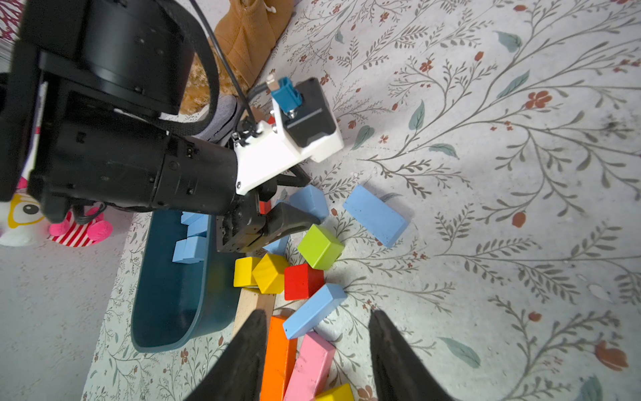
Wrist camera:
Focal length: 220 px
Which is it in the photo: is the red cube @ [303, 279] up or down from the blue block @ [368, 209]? down
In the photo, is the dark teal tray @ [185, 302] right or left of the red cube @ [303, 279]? left
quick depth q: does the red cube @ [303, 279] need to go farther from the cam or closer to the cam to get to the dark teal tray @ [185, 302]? farther
